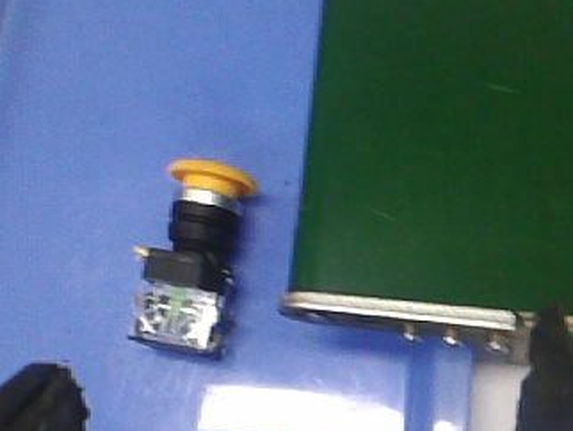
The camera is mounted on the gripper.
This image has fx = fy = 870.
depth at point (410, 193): 12.0 in
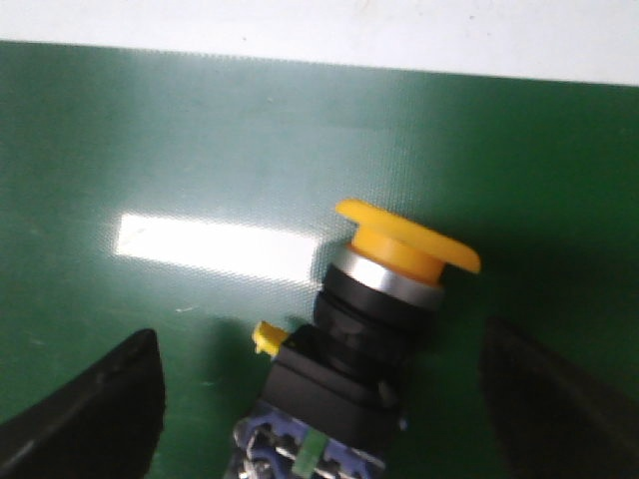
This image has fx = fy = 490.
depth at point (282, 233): 5.9 in
